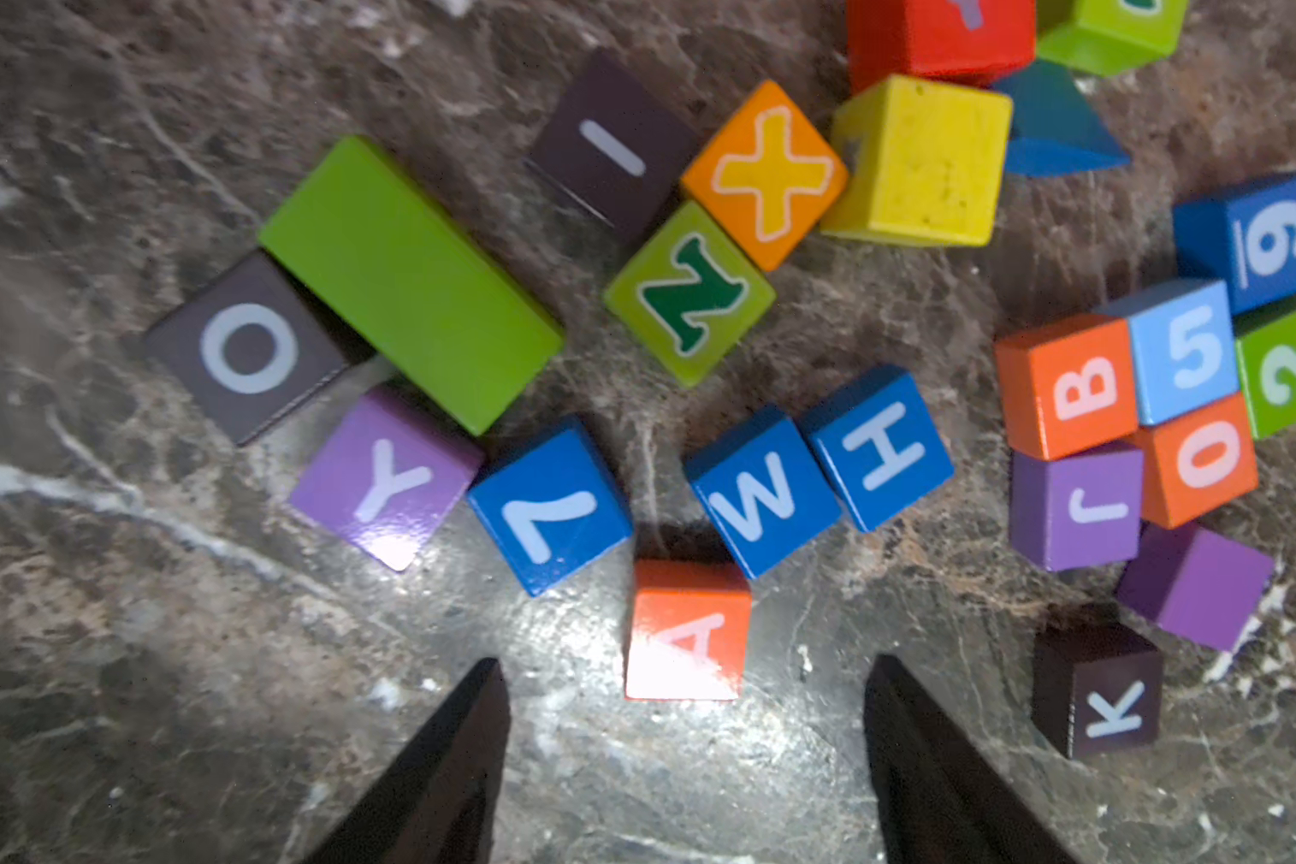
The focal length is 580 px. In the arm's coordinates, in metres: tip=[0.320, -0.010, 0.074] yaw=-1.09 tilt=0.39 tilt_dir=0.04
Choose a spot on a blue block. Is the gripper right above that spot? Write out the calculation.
Blue block: pixel (552, 510)
Spot straight below the gripper: (644, 534)
Gap right in the image: about -0.023 m
Gap up in the image: about 0.014 m
Image right, in the arm's axes = (cos(yaw), sin(yaw)) = (cos(-1.09), sin(-1.09)) = (0.462, -0.887)
Image up, in the arm's axes = (-sin(yaw), cos(yaw)) = (0.887, 0.462)
Move = gap right * image right + gap up * image up = -0.023 * (0.462, -0.887) + 0.014 * (0.887, 0.462) = (0.002, 0.027) m
Target = tip + move = (0.320, -0.010) + (0.002, 0.027) = (0.322, 0.017) m
Length of the move = sqrt(0.002^2 + 0.027^2) = 0.027 m
Lined up (within 0.02 m)? 0.027 >= 0.02, so no
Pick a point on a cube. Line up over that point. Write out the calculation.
Cube: pixel (689, 296)
Spot straight below the gripper: (644, 534)
Gap right in the image: about 0.009 m
Gap up in the image: about 0.060 m
Image right, in the arm's axes = (cos(yaw), sin(yaw)) = (cos(-1.09), sin(-1.09)) = (0.462, -0.887)
Image up, in the arm's axes = (-sin(yaw), cos(yaw)) = (0.887, 0.462)
Move = gap right * image right + gap up * image up = 0.009 * (0.462, -0.887) + 0.060 * (0.887, 0.462) = (0.057, 0.020) m
Target = tip + move = (0.320, -0.010) + (0.057, 0.020) = (0.377, 0.010) m
Length of the move = sqrt(0.057^2 + 0.020^2) = 0.060 m
Lined up already (within 0.02 m)? 0.060 >= 0.02, so no
